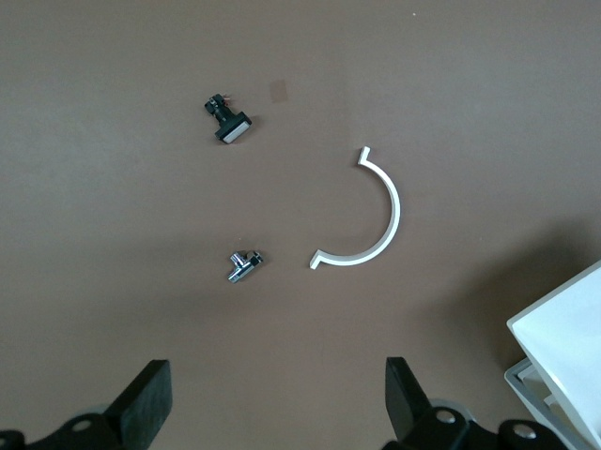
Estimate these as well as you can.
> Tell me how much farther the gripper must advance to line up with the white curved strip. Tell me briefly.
37.8 centimeters ahead.
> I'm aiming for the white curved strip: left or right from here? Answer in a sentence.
It's right for the white curved strip.
